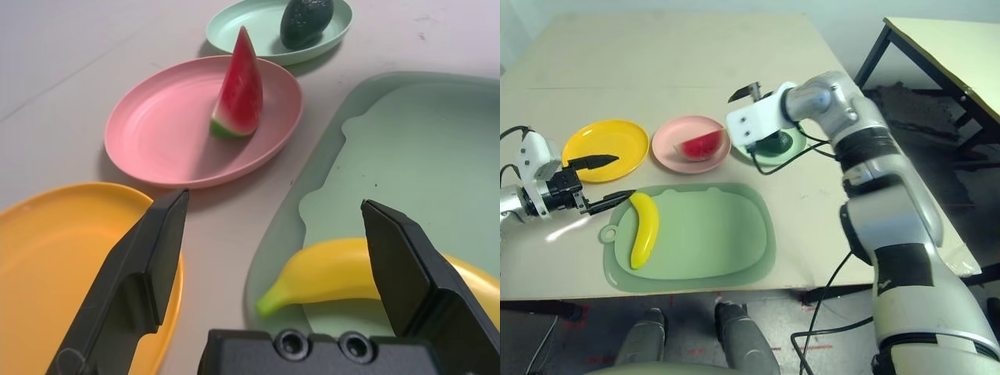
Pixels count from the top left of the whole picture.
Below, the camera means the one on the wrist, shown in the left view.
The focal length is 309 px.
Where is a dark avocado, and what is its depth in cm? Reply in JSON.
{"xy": [306, 19], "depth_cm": 36.6}
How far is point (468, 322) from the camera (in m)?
0.07
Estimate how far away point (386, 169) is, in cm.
24.7
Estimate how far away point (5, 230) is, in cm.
25.6
